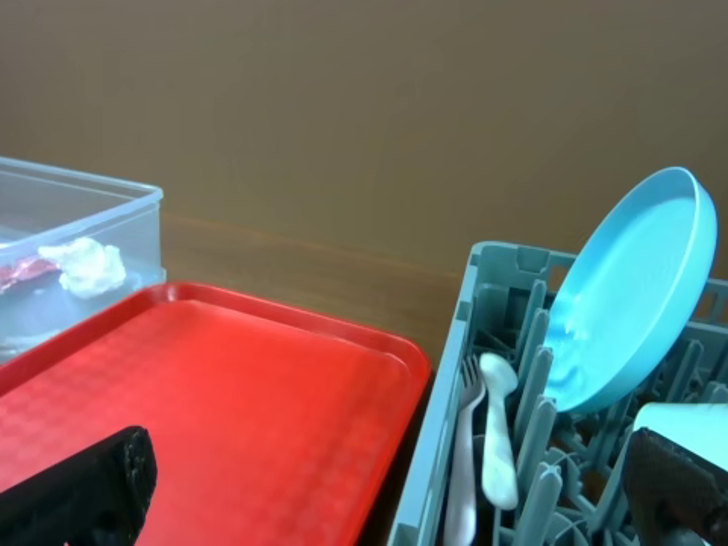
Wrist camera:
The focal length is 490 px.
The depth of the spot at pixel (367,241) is 0.656 m.
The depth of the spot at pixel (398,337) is 0.446 m.
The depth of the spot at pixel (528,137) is 0.540 m.
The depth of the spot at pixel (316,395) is 0.392 m.
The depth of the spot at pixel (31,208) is 0.580 m.
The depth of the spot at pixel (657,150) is 0.501 m.
